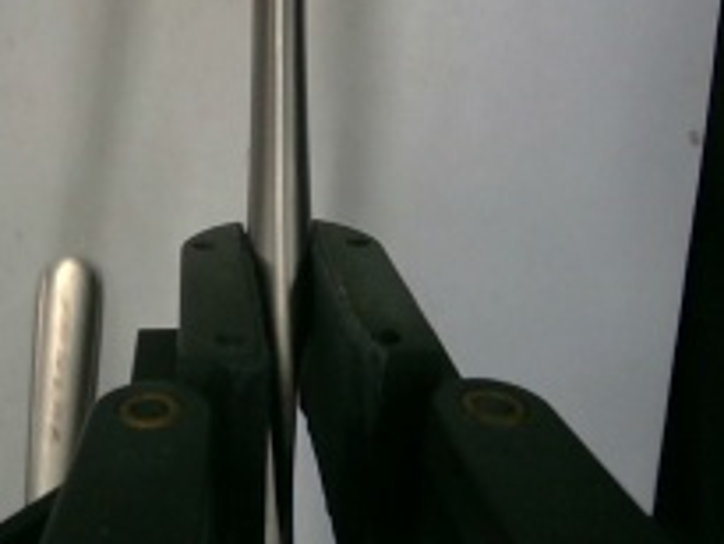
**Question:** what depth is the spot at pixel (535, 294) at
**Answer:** It's 17.4 cm away.

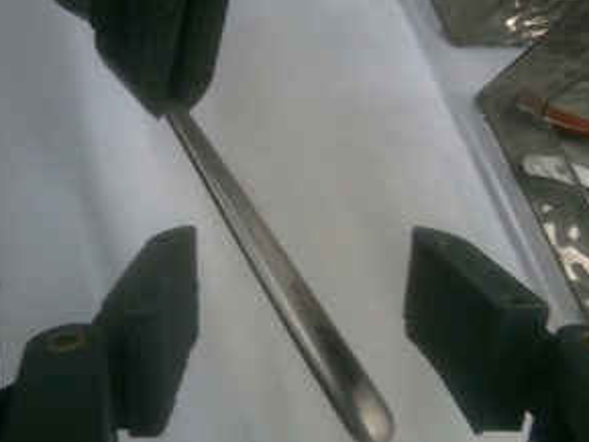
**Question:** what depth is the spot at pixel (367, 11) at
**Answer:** It's 27.3 cm away.

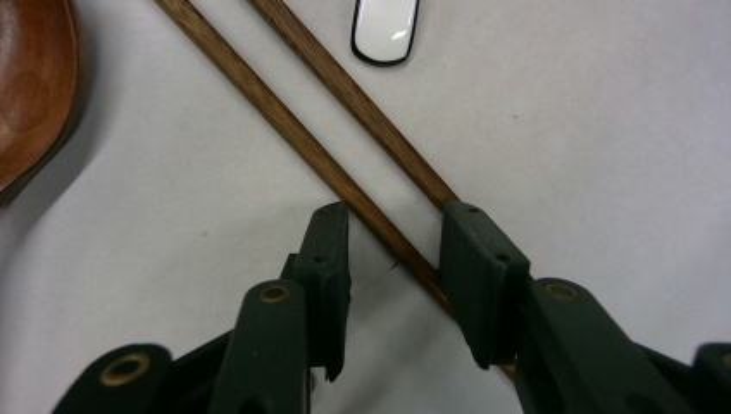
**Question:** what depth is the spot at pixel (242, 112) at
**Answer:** It's 10.8 cm away.

